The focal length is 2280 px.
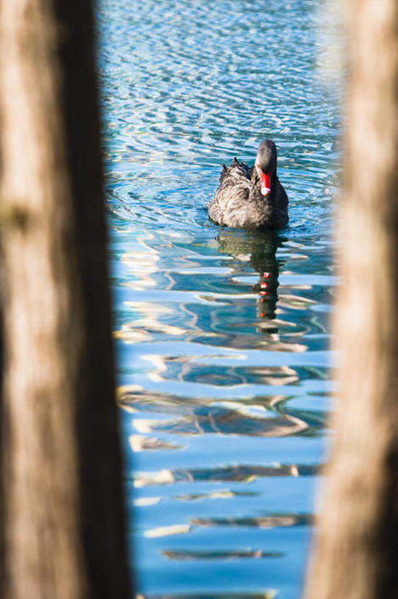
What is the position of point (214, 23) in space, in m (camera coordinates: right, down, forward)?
(0.29, -5.14, 42.40)

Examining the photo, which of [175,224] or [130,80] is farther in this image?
[130,80]

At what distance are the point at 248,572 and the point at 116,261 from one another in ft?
34.1

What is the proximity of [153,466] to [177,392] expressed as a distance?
2125mm

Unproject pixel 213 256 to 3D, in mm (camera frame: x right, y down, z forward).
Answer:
(150, -427, 22795)

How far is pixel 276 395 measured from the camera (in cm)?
1581

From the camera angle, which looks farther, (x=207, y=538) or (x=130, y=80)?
(x=130, y=80)

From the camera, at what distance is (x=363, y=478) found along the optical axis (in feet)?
20.6

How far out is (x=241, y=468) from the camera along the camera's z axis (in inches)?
541

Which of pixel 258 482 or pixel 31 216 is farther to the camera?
pixel 258 482

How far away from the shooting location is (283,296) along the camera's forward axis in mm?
20269

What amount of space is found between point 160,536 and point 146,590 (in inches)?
38.4

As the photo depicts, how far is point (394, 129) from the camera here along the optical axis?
6.01 meters

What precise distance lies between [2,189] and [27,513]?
3.06 feet

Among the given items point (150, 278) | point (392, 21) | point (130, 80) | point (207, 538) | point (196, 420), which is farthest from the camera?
point (130, 80)

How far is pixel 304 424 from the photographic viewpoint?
48.7 ft

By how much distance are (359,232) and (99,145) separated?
81 centimetres

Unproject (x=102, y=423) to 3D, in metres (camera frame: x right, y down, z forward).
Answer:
(-0.27, 0.35, 6.49)

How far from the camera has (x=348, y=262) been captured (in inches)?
245

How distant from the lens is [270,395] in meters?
15.8

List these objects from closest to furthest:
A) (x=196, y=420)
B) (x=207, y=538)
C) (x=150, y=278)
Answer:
1. (x=207, y=538)
2. (x=196, y=420)
3. (x=150, y=278)

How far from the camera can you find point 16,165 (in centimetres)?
629

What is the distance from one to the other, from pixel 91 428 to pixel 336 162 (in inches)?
878
